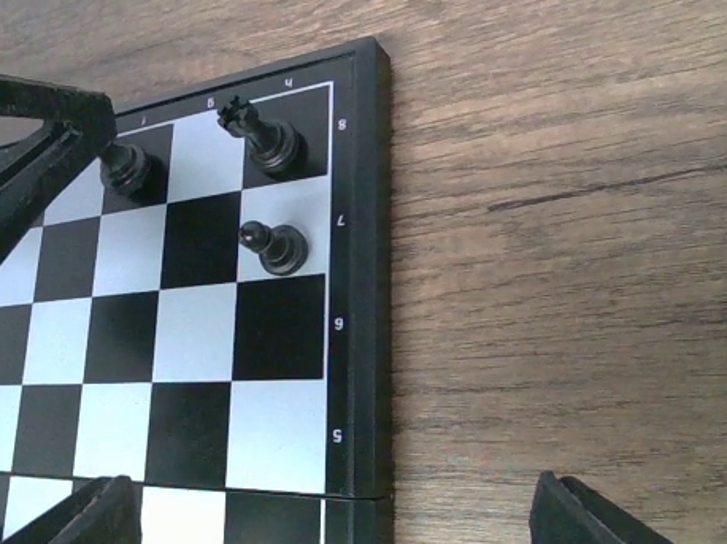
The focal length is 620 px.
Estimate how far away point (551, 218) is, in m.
0.176
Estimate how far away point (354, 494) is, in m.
0.168
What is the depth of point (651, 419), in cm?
15.4
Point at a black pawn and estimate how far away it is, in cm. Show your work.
Location: (283, 248)
Edge pixels: (241, 245), (307, 254)
Span in the image = sqrt((307 - 241)^2 + (254 - 245)^2) = 67 px
True span: about 2.0 cm
Depth = focal length * true span / span in the image = 620 * 2.0 / 67 = 18.5 cm
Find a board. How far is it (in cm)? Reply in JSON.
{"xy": [130, 346], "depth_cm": 21.3}
